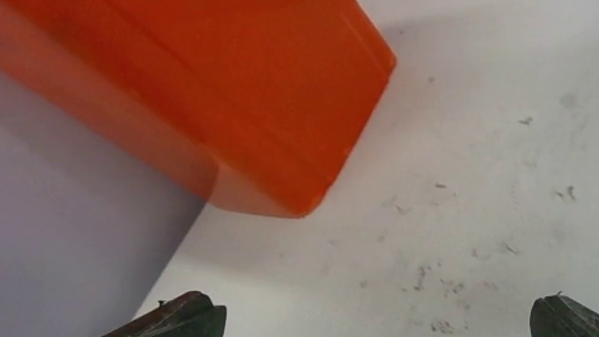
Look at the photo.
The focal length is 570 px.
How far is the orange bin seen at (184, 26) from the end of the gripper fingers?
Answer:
Approximately 41.1cm.
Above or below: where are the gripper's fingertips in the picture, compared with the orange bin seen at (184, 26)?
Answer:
Below.
